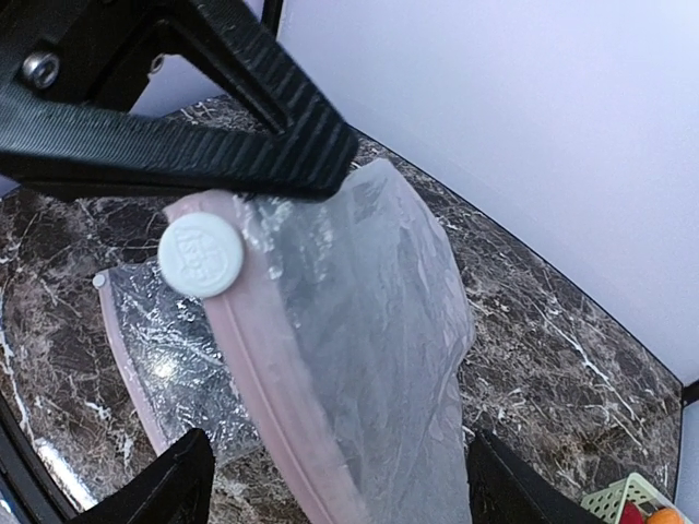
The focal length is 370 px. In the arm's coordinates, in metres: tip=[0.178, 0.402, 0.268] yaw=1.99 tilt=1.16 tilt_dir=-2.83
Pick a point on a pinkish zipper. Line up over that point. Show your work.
Pinkish zipper: pixel (252, 377)
Going straight down, the gripper lands at: (272, 502)
Offset right in the image: about -0.025 m
Offset up in the image: about 0.007 m
Image right, in the arm's axes = (cos(yaw), sin(yaw)) = (cos(1.99), sin(1.99)) = (-0.407, 0.913)
Image up, in the arm's axes = (-sin(yaw), cos(yaw)) = (-0.913, -0.407)
Move = offset right * image right + offset up * image up = -0.025 * (-0.407, 0.913) + 0.007 * (-0.913, -0.407) = (0.004, -0.026) m
New position = tip + move = (0.178, 0.402) + (0.004, -0.026) = (0.182, 0.376) m
Distance to move = sqrt(0.004^2 + (-0.026)^2) = 0.026 m
Lined up to begin with (within 0.02 m)? 0.026 >= 0.02, so no
